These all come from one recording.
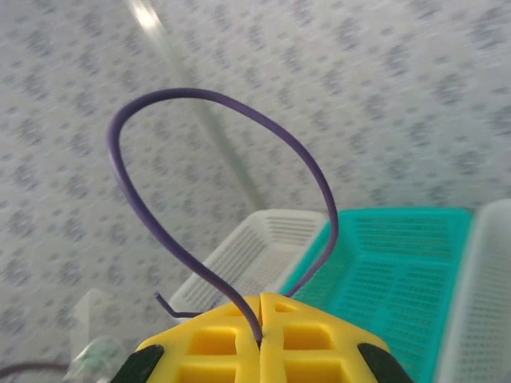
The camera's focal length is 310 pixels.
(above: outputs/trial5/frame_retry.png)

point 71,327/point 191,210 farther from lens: Point 191,210.
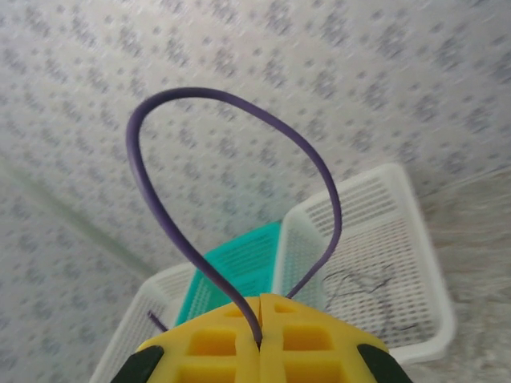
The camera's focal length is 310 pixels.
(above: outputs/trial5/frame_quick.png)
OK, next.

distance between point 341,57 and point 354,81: 47 mm.
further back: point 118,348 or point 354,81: Point 118,348.
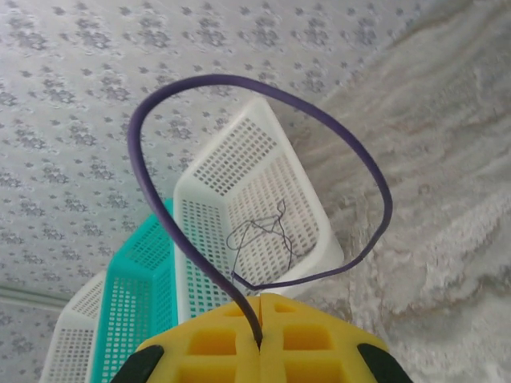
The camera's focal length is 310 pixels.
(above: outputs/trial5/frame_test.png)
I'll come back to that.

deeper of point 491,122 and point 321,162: Point 321,162.
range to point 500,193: 317 mm.
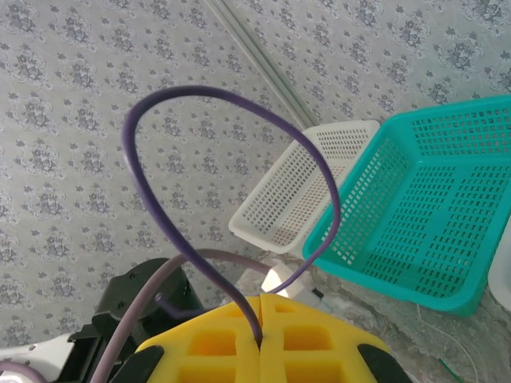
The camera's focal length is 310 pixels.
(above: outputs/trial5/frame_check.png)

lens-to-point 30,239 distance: 605 mm.
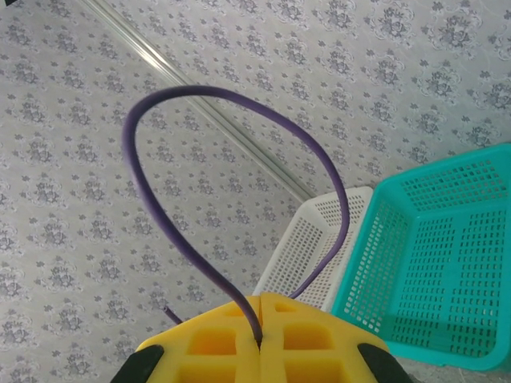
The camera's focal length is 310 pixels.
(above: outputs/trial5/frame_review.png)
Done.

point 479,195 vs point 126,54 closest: Point 479,195.
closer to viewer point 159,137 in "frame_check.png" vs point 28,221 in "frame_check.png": Point 28,221 in "frame_check.png".
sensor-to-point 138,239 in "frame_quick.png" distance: 930 mm.
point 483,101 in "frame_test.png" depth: 368 mm.
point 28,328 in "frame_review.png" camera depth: 582 mm.
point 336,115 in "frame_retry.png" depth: 599 mm.
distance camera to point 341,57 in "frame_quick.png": 492 mm.
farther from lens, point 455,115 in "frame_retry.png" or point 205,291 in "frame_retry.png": Point 205,291 in "frame_retry.png".
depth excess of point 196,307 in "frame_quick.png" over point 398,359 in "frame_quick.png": 379 mm.
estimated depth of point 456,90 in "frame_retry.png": 449 mm.
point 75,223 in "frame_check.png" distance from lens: 642 mm.
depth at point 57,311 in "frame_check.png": 638 mm.
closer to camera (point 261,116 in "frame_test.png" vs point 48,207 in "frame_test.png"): Point 261,116 in "frame_test.png".
